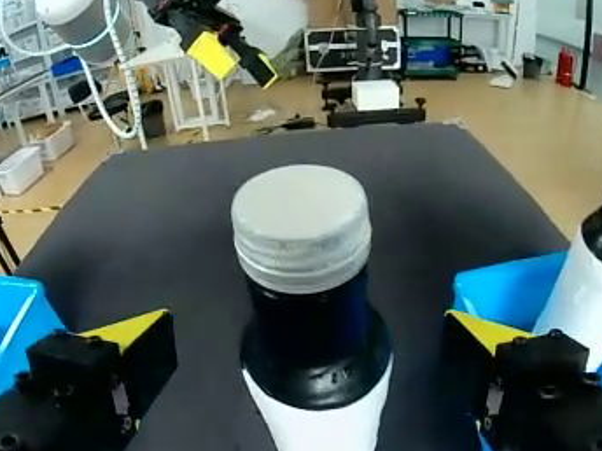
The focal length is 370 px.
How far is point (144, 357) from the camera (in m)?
0.08
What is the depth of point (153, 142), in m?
2.65
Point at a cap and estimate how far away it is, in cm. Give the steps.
Position in the image: (300, 215)
Edge pixels: (235, 237), (367, 221)
Apparent size = sqrt((367 - 235)^2 + (237 - 221)^2) = 133 px
Actual size: about 3.6 cm
Depth = focal length * actual size / apparent size = 370 * 3.6 / 133 = 10.0 cm
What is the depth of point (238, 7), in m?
3.70
